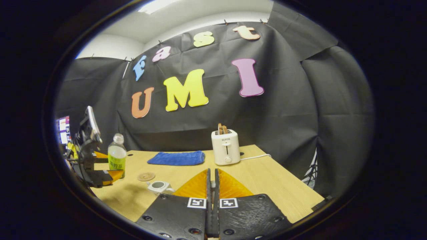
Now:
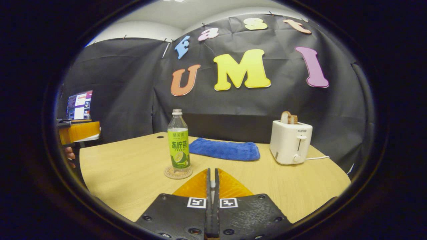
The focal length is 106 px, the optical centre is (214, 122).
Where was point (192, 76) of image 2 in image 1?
[147, 99]
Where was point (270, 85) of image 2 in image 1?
[208, 102]
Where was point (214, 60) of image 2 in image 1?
[164, 83]
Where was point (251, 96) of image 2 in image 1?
[194, 113]
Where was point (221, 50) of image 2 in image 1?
[169, 73]
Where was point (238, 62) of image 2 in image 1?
[182, 84]
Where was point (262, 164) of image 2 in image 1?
[204, 166]
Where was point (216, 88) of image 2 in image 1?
[167, 109]
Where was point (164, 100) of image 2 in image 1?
[128, 122]
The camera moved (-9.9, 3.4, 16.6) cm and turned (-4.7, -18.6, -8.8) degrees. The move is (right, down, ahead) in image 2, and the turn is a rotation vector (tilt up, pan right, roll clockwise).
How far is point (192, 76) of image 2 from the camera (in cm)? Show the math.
In image 1: (147, 99)
Lens distortion: too large to triangulate
Depth: about 77.9 cm
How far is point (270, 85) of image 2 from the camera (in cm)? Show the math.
In image 1: (208, 102)
Lens distortion: too large to triangulate
Depth: about 50.1 cm
